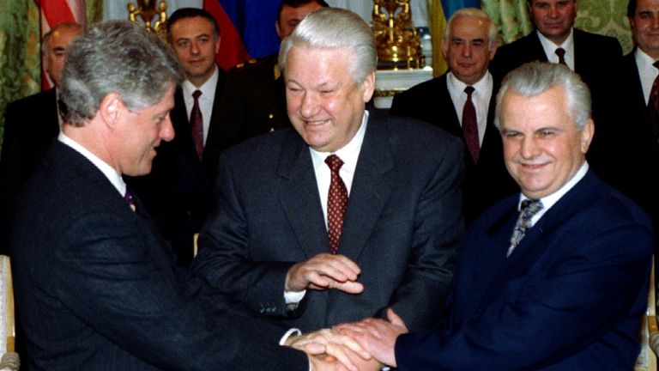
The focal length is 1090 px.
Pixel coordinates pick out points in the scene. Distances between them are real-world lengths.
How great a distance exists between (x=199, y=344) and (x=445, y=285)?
88 cm

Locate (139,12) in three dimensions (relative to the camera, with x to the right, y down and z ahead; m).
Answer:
(-1.28, -1.17, 7.34)

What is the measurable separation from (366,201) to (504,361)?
0.69 meters

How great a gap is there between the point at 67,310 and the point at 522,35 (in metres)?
4.89

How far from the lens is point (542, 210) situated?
3.21 metres

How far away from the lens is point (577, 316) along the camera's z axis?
2.92 m

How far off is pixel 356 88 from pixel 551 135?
2.07ft

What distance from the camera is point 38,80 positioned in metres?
7.31

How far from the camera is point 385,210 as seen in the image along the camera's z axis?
134 inches

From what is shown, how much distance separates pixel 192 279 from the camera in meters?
3.49

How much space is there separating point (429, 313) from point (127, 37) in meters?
1.26

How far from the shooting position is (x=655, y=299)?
427cm

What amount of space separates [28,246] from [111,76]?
49 cm

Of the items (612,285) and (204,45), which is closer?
(612,285)

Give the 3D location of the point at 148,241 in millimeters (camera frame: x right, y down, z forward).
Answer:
(-494, 153, 2963)

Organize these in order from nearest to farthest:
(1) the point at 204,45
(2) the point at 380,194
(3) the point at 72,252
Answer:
1. (3) the point at 72,252
2. (2) the point at 380,194
3. (1) the point at 204,45

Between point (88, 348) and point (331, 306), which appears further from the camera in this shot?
point (331, 306)

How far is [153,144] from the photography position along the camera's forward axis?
3062 mm

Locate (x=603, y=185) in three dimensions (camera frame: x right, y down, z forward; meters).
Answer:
(0.79, 0.00, 3.14)

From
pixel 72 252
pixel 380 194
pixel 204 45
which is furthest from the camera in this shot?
pixel 204 45

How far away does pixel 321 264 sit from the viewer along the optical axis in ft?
10.5

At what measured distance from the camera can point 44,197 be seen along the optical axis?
2816 mm
